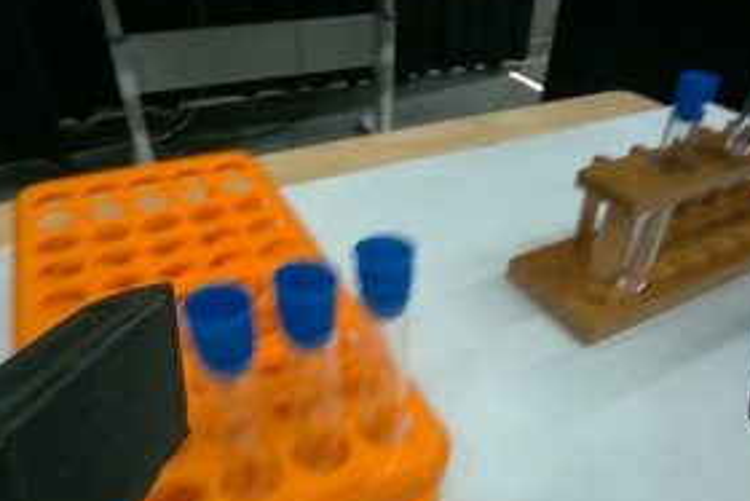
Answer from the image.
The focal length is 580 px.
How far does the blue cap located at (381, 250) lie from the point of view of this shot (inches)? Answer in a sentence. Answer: The camera is separated from the blue cap located at (381, 250) by 6.1 in.
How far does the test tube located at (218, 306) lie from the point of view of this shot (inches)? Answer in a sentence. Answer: The camera is separated from the test tube located at (218, 306) by 5.3 in.
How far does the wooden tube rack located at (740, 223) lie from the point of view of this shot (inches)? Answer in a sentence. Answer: The camera is separated from the wooden tube rack located at (740, 223) by 14.9 in.
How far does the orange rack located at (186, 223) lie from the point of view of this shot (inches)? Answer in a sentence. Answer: The camera is separated from the orange rack located at (186, 223) by 11.1 in.
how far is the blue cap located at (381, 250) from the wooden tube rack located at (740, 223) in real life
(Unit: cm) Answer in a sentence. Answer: The direct distance between the wooden tube rack located at (740, 223) and the blue cap located at (381, 250) works out to 31.9 cm.
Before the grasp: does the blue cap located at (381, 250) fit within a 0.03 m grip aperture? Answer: Yep
